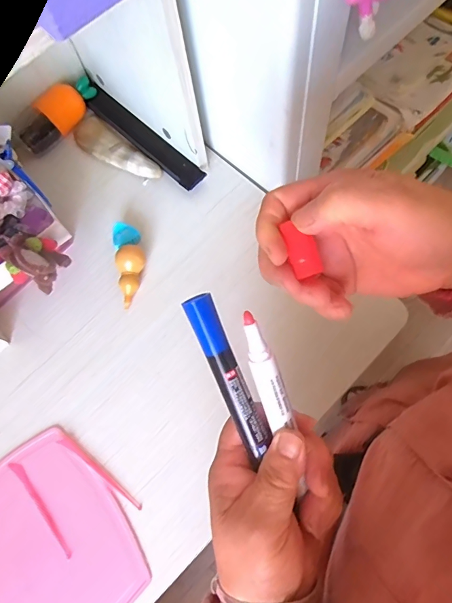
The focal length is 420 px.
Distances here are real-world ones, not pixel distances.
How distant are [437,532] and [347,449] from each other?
0.501 ft

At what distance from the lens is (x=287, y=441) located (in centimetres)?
21.8

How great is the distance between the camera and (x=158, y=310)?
0.448m

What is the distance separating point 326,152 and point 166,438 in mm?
467

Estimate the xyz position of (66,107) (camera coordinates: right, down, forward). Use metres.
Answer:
(-0.198, -0.240, 0.516)

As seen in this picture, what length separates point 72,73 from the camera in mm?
529

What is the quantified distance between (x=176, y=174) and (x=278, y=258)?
318 mm

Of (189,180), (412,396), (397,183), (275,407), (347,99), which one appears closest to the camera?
(397,183)

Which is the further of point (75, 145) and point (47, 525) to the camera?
point (75, 145)

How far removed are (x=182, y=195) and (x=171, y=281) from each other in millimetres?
114

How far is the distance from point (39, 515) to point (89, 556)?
6.1 cm

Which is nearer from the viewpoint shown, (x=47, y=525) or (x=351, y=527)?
(x=351, y=527)

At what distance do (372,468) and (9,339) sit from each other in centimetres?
38.2

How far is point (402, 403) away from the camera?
361 millimetres

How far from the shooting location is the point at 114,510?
38.8 cm

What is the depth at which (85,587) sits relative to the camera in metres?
0.367

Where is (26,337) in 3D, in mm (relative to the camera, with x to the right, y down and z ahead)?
(-218, 39, 454)

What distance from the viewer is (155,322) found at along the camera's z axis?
1.463ft

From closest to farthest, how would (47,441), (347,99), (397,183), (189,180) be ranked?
(397,183) → (47,441) → (189,180) → (347,99)

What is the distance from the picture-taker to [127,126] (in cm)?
52.7

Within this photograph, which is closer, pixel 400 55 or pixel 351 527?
pixel 351 527

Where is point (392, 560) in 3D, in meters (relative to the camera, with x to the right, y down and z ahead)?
(0.082, 0.127, 0.205)

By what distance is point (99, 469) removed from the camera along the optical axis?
0.399m
